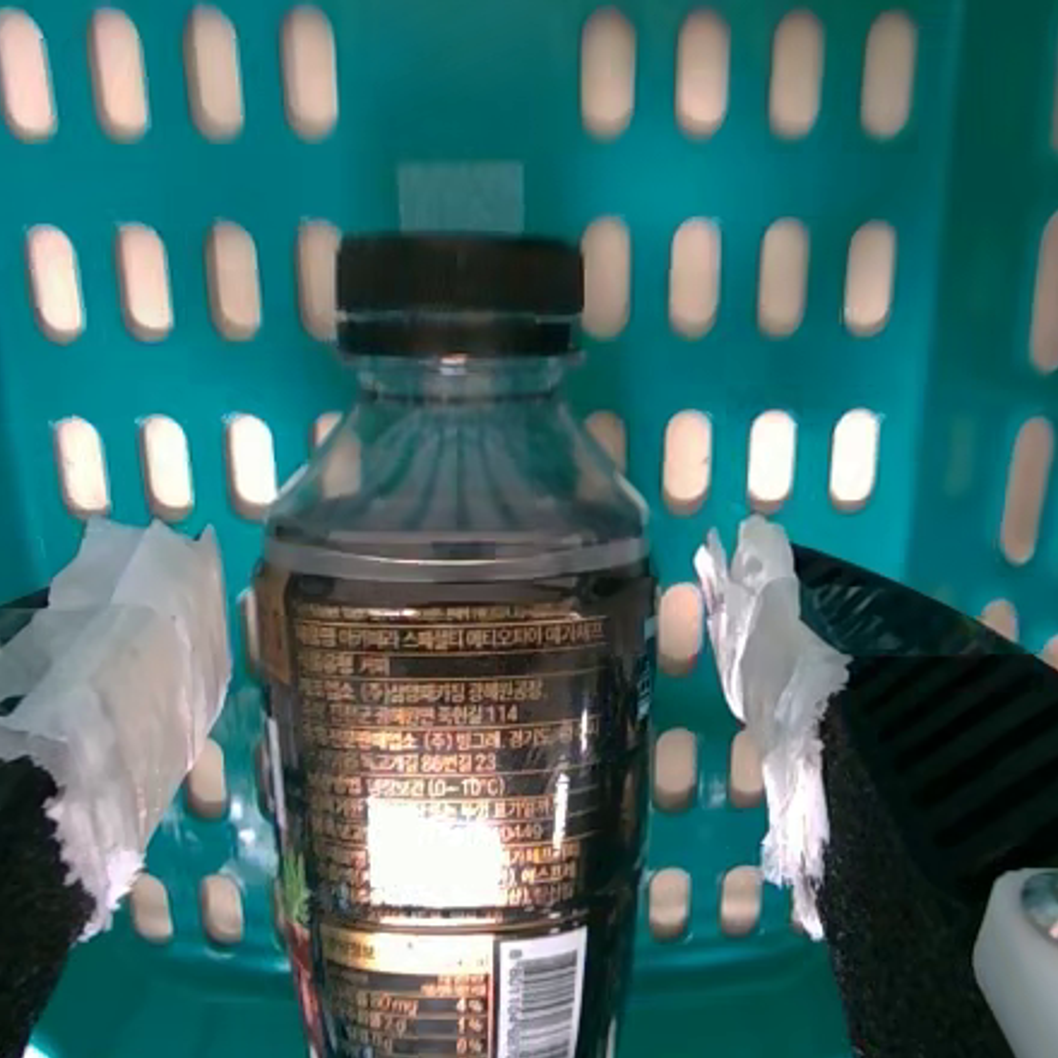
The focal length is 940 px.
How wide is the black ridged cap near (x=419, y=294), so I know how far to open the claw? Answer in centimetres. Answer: Somewhere near 1.7 cm.
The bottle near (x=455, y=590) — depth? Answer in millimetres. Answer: Maybe 131 mm.
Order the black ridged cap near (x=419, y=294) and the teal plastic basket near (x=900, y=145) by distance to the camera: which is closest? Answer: The closer one is the black ridged cap.
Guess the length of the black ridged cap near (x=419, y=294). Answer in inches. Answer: That's around 1.5 in.
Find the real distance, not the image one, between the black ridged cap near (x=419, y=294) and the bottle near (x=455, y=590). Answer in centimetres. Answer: ~4.4 cm
